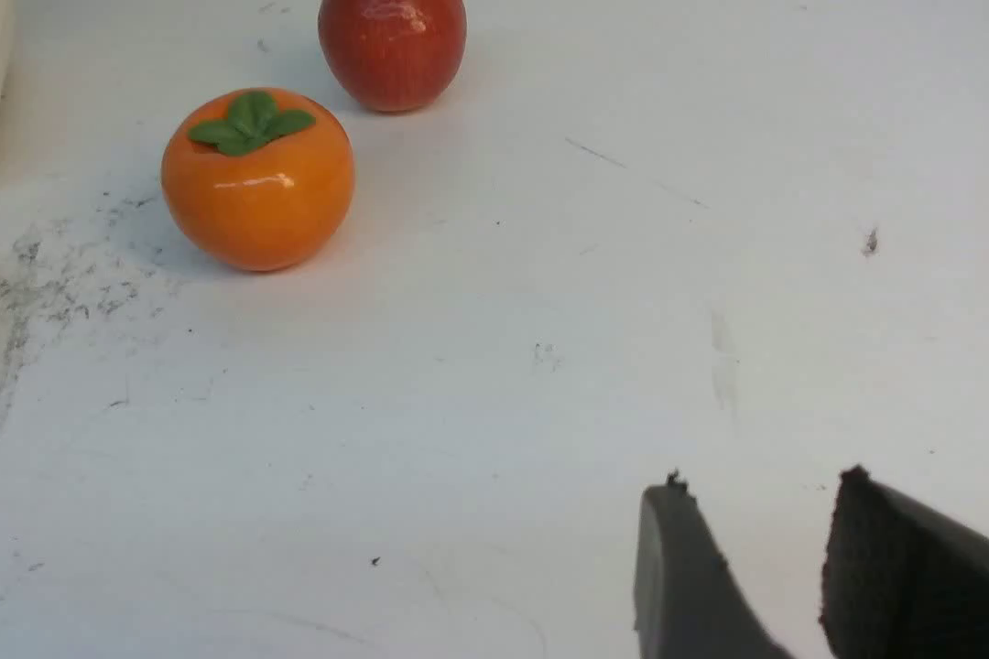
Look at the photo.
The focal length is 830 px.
Input: If a curtain were drawn across the photo starting from the right edge, would the orange persimmon be hidden before the centre is?
Output: No.
Input: Is a right pan the correct fix for the orange persimmon being off-centre?
Output: No.
